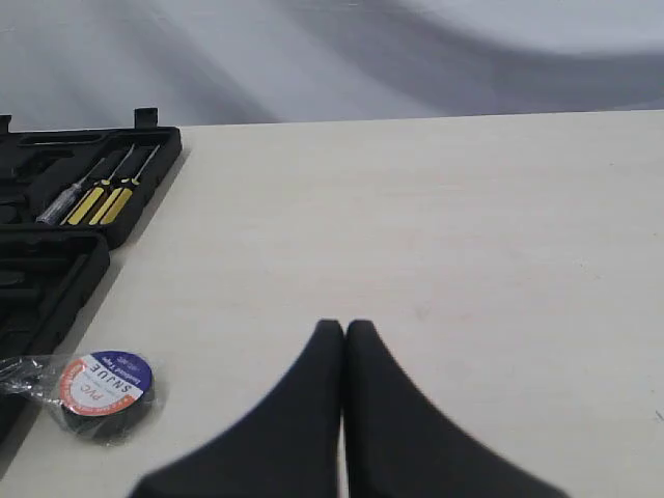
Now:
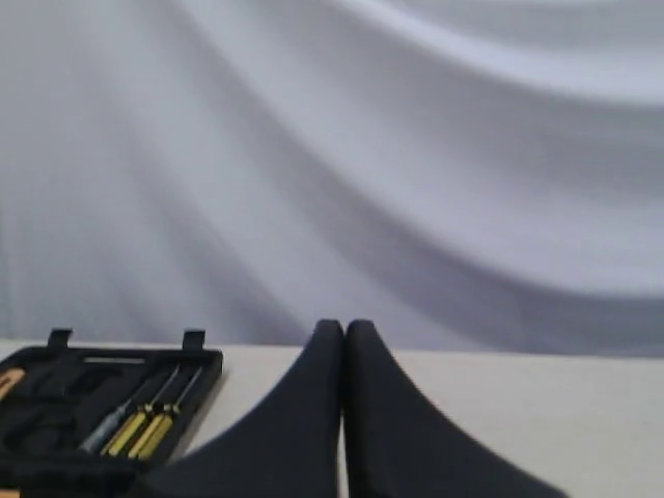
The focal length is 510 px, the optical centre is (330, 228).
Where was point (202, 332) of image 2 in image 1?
[154, 110]
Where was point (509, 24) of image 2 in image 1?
out of view
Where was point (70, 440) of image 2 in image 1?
[26, 214]
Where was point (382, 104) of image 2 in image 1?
out of view
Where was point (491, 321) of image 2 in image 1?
[462, 90]
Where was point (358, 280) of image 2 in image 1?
[322, 53]
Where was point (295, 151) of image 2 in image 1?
out of view
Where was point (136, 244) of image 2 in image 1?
[66, 21]
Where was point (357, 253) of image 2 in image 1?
[319, 21]
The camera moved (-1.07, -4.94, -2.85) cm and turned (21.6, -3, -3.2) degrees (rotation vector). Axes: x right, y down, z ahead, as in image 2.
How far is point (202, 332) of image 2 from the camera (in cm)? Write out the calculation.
Same point in image 1: (154, 110)
Lens distortion: small
With the camera's turn undone = (154, 110) rotated by (-21.6, 3, 3.2) degrees = (188, 297)
Disparity in y = 297 - 332 = -35 px
Pixels from centre = 297 - 228 = 69 px
Depth = (focal length * move down - pixels from centre * move ahead) / disparity = (510 * (-4.94) - 69 * (-2.85)) / (-35) = (-2519.4 - (-196.65)) / (-35) = -2322.75 / (-35) = 66.4 cm
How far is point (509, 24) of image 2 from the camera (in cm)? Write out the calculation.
Same point in image 1: out of view, so can't triangulate
Depth ≈ 76.1 cm
